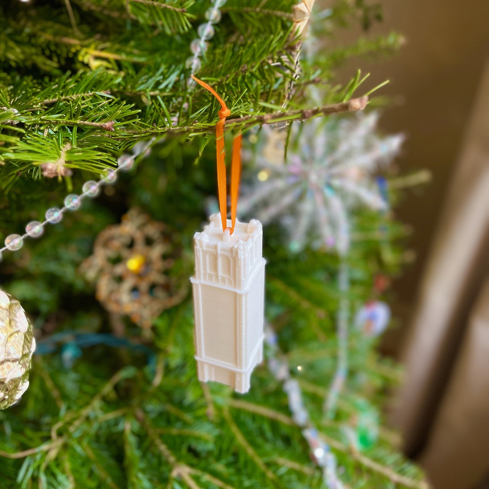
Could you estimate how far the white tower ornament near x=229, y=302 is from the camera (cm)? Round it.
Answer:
25 centimeters
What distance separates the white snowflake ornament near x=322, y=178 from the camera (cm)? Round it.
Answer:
43 centimeters
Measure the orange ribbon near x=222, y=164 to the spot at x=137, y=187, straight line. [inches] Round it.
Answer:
8 inches
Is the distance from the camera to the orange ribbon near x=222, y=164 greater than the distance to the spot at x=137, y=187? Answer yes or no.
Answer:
no
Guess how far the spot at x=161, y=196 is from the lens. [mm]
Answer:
450 millimeters
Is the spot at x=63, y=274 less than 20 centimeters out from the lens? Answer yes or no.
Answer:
no
